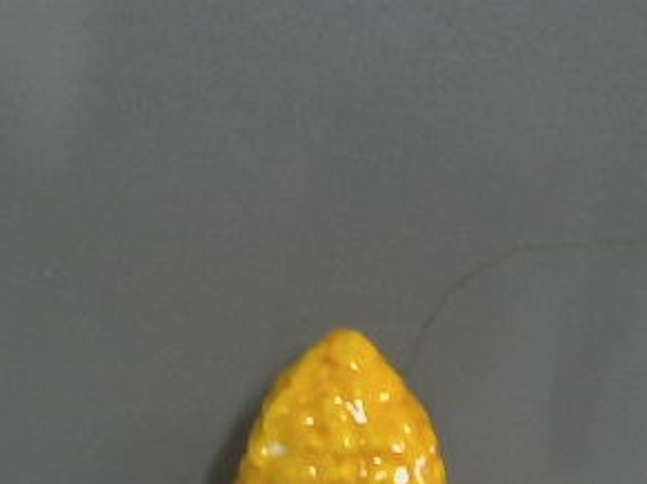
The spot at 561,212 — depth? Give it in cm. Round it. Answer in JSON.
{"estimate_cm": 20}

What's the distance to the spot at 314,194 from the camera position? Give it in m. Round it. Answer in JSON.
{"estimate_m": 0.19}

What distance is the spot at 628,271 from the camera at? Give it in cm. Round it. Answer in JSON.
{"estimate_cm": 20}

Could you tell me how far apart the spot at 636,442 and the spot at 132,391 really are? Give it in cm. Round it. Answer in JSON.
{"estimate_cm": 10}

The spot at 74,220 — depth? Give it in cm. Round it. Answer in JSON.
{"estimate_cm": 19}

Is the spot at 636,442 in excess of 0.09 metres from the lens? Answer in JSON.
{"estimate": true}

